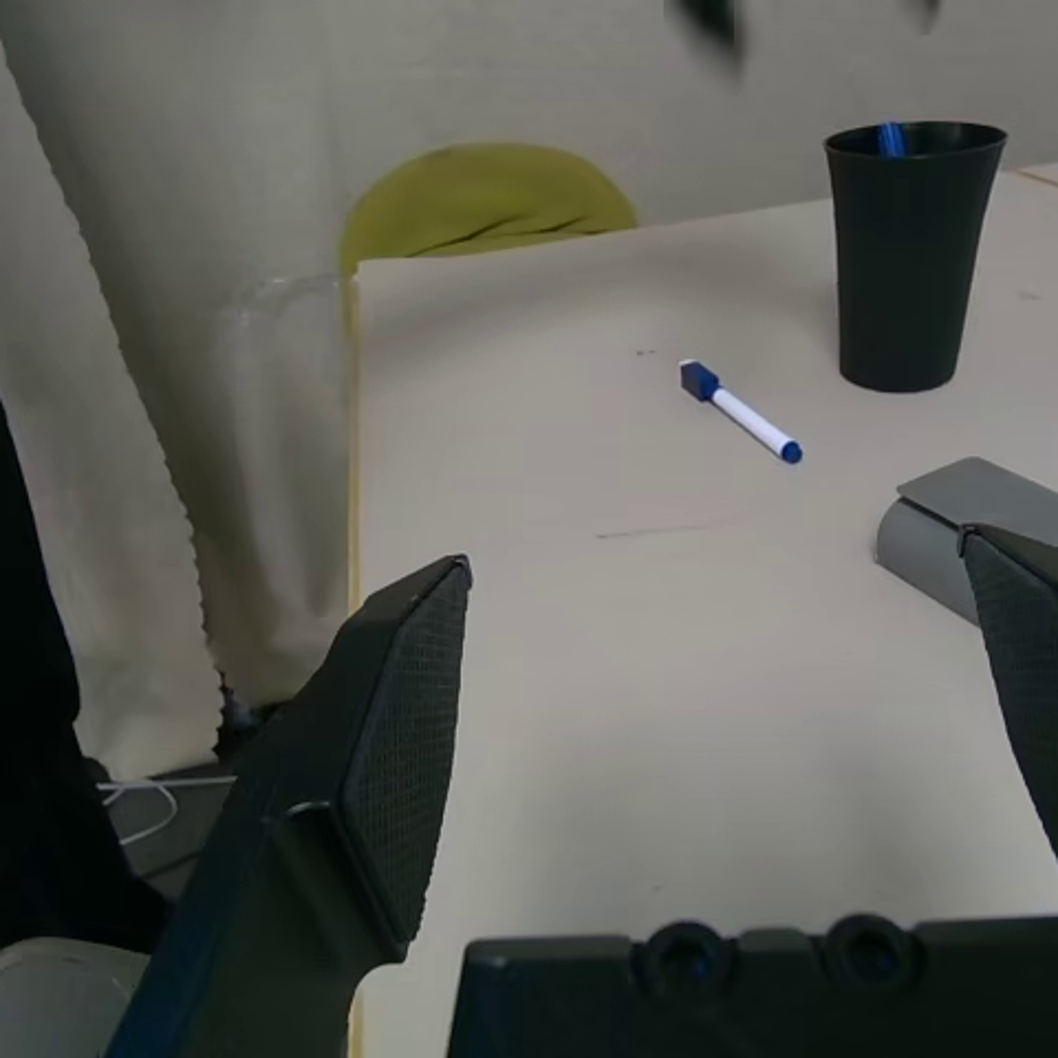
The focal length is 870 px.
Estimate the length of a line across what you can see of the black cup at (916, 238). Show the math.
Physical size ~ 12.8 cm
Endpoints: (916, 124), (916, 391)
Apparent size = 391 - 124 = 267 px
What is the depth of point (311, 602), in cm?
124.0
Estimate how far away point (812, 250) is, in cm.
61.8
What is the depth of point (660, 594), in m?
0.31
